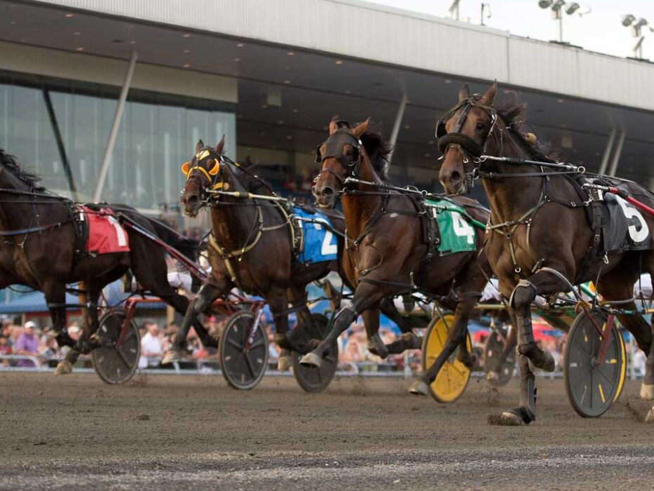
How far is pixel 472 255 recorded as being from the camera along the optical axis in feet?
36.3

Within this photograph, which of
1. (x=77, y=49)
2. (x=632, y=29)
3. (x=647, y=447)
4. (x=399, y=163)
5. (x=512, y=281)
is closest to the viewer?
(x=647, y=447)

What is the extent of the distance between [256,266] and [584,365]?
417cm

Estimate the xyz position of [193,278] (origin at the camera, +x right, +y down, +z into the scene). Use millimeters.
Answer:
(-1672, 418, 13758)

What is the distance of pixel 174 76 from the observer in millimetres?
26963

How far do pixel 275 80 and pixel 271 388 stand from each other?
15.4 m

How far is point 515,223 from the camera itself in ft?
26.1

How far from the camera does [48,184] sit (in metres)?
24.5

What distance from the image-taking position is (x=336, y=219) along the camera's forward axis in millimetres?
12603

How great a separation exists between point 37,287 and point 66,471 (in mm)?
7484

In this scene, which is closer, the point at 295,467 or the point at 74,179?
the point at 295,467

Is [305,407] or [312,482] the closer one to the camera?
[312,482]

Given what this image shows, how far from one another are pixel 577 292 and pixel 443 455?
2911 mm

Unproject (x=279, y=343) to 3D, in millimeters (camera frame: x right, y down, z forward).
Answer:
(-514, 1054, 11790)

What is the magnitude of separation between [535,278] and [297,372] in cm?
548

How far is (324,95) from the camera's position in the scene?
96.2ft

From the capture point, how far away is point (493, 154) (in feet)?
25.9

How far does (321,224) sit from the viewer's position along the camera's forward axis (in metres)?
12.1

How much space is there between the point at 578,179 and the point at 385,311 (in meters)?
4.19

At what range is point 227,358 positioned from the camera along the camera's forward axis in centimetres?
1274

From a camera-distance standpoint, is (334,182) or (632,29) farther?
(632,29)

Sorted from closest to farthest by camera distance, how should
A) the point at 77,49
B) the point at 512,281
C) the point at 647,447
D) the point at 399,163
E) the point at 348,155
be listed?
the point at 647,447, the point at 512,281, the point at 348,155, the point at 77,49, the point at 399,163

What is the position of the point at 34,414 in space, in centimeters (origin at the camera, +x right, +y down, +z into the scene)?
(-218, 126, 819)
